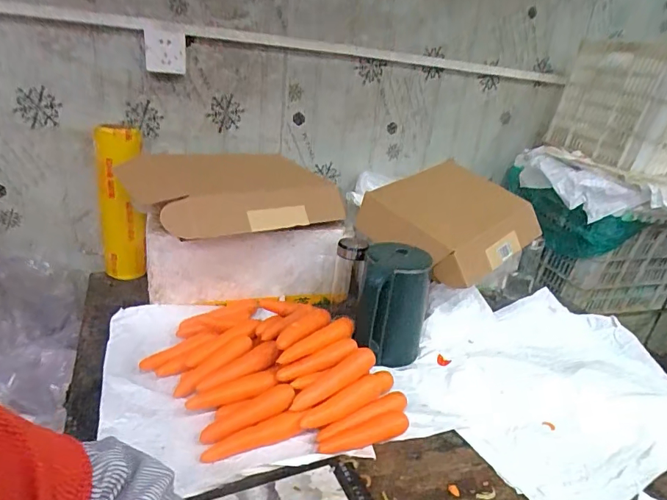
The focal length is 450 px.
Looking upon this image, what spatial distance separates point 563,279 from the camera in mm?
1277

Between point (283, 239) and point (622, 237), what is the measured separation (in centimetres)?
88.7

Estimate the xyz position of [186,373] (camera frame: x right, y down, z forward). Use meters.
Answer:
(-0.256, 0.214, 0.778)

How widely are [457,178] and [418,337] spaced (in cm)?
41.1

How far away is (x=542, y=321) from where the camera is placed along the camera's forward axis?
1067 mm

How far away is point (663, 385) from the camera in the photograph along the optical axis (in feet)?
2.933

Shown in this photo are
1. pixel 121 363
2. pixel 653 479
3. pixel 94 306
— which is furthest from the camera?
pixel 94 306

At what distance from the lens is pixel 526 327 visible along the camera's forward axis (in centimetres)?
105.5

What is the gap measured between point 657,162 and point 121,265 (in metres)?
1.364

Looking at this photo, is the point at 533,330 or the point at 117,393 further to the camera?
the point at 533,330

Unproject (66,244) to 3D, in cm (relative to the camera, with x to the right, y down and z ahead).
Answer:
(-64.5, -1.3, 108.2)

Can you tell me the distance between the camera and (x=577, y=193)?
1137 millimetres

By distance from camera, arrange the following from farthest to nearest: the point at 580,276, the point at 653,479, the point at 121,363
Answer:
the point at 580,276 → the point at 121,363 → the point at 653,479

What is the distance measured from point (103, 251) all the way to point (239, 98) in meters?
0.511

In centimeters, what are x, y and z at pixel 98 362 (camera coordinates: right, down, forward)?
(-43.3, 20.6, 82.4)

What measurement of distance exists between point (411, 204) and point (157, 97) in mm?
637

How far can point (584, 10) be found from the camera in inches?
56.03

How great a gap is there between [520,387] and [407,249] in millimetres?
339

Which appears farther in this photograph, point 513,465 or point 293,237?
point 293,237

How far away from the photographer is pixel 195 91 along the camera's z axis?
1065 mm

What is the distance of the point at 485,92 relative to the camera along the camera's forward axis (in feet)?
4.460

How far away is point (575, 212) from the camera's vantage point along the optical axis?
1203mm
